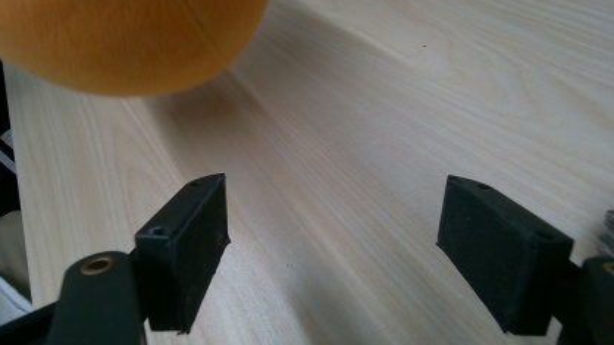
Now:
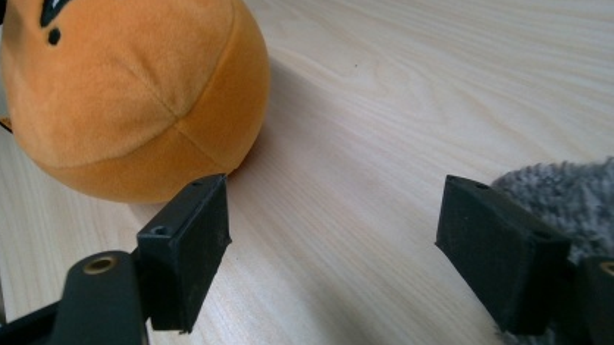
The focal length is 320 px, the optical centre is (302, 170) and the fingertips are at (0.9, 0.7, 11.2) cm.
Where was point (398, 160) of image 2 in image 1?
[481, 162]
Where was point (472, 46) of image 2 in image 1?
[573, 27]
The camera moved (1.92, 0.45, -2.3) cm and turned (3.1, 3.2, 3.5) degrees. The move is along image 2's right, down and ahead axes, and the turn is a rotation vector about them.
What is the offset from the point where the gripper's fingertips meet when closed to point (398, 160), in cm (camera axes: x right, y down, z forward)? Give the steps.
Match in image 1: (481, 162)
Lens distortion: small
Corrected for the turn = (481, 162) rotated by (-3.1, -3.2, -3.5) degrees = (458, 169)
Disparity in x = 458 - 398 = 60 px
Pixels from centre = 458 - 302 = 156 px
Depth = (focal length * move right - pixels from centre * move ahead) / disparity = (320 * 1.92 - 156 * (-2.3)) / 60 = (614.4 - (-358.8)) / 60 = 973.2 / 60 = 16.2 cm
Right of the camera = (x - centre x) * depth / focal length = (398 - 302) * 16.2 / 320 = 4.9 cm
Down from the camera = (y - centre y) * depth / focal length = (160 - 170) * 16.2 / 320 = -0.5 cm
Offset = (right, down, depth) - fingertips = (4.9, -0.5, 16.2) - (0.9, 0.7, 11.2) = (4.0, -1.2, 5.0) cm
Is that point where the fingertips would close? no
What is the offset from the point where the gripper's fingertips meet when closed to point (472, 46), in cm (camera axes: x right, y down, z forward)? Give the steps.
Match in image 1: (573, 27)
Lens distortion: small
Corrected for the turn = (573, 27) rotated by (-3.1, -3.2, -3.5) degrees = (530, 38)
Disparity in x = 530 - 472 = 58 px
Pixels from centre = 530 - 302 = 228 px
Depth = (focal length * move right - pixels from centre * move ahead) / disparity = (320 * 1.92 - 228 * (-2.3)) / 58 = (614.4 - (-524.4)) / 58 = 1138.8 / 58 = 19.6 cm
Right of the camera = (x - centre x) * depth / focal length = (472 - 302) * 19.6 / 320 = 10.4 cm
Down from the camera = (y - centre y) * depth / focal length = (46 - 170) * 19.6 / 320 = -7.6 cm
Offset = (right, down, depth) - fingertips = (10.4, -7.6, 19.6) - (0.9, 0.7, 11.2) = (9.5, -8.3, 8.4) cm
Is that point where the fingertips would close? no
